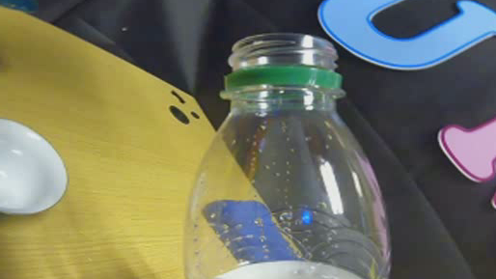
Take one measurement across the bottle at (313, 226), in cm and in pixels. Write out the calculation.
True span ≈ 5.7 cm
Edge pixels: (186, 226), (386, 226)
Span in pixels = 386 - 186 = 200 px
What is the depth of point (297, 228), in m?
0.076
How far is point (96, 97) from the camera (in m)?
0.291
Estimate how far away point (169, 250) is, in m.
0.255
